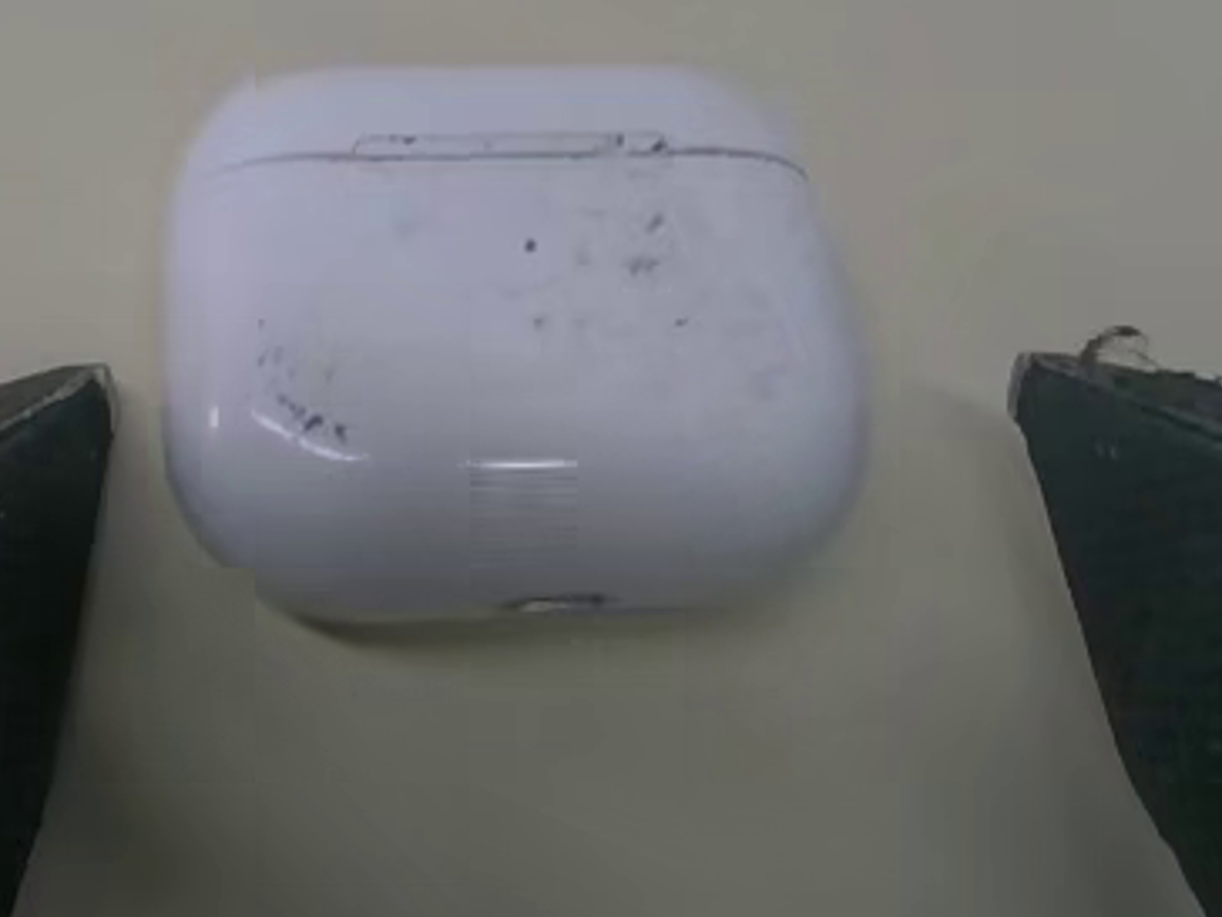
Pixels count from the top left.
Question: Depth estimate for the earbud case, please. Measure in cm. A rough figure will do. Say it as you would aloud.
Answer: Eight centimetres

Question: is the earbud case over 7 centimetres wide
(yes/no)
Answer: No

